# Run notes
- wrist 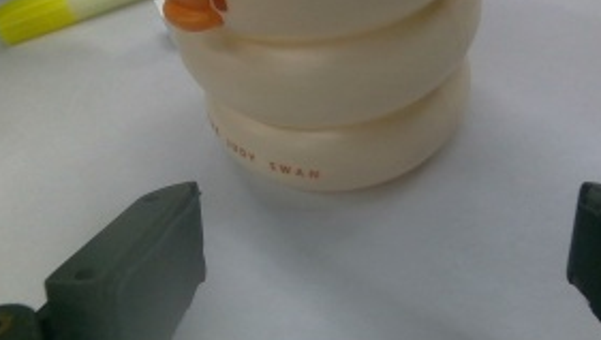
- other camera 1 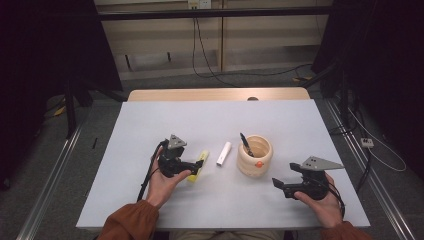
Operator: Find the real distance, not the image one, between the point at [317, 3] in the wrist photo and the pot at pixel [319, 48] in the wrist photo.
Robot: 1.6 centimeters
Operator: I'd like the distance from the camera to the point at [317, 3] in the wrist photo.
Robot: 10.6 centimeters
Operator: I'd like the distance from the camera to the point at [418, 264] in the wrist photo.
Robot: 14.7 centimeters
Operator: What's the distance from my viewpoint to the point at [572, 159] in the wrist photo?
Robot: 16.2 centimeters
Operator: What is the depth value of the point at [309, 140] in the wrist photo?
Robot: 14.5 centimeters
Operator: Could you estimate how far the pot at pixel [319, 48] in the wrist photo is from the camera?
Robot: 12.0 centimeters
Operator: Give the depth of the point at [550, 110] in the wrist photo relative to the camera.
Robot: 17.8 centimeters
